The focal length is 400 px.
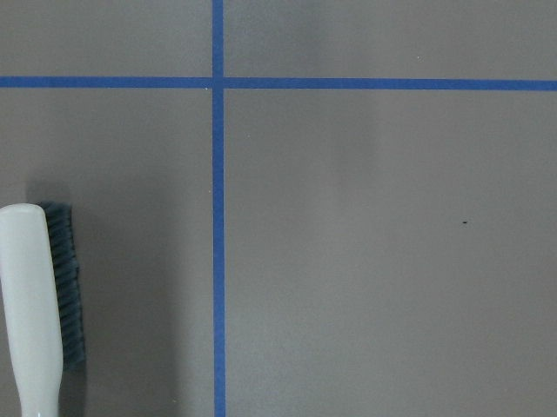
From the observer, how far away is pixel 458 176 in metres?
0.375

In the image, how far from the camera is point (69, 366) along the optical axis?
35.2 cm

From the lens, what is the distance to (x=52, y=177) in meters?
0.355

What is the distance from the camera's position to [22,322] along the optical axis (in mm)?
303

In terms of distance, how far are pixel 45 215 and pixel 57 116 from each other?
8.8 centimetres

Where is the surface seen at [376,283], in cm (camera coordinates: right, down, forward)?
(8.9, 7.1, 37.1)

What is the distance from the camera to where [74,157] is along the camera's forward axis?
356 millimetres

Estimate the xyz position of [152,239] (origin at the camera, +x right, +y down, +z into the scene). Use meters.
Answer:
(-0.113, 0.029, 0.360)

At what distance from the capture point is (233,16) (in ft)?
1.195

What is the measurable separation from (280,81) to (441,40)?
156mm

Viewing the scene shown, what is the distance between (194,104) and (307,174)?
0.120m

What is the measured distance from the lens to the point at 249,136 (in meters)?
0.365

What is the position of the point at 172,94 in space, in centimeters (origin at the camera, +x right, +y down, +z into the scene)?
(-9.6, -10.2, 36.1)

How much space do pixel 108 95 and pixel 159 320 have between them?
0.206 metres

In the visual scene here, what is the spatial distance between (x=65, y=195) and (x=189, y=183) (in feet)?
0.356

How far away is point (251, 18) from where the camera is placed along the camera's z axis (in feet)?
1.197

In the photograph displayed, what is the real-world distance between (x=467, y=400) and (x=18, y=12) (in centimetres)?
54.0

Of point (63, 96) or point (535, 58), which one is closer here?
point (63, 96)

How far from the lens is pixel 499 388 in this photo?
0.377 meters
